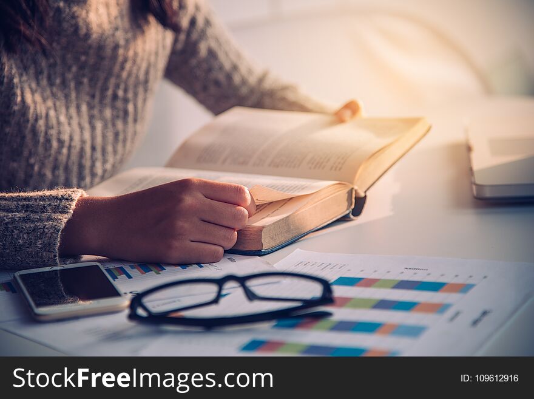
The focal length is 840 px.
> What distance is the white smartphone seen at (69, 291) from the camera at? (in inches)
22.5 inches
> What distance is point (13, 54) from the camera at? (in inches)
33.1 inches
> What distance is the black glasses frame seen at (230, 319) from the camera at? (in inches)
20.2 inches
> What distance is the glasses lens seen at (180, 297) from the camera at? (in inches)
22.1 inches
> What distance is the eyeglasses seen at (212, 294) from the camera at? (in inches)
22.1 inches
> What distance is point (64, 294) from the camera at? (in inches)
22.3 inches
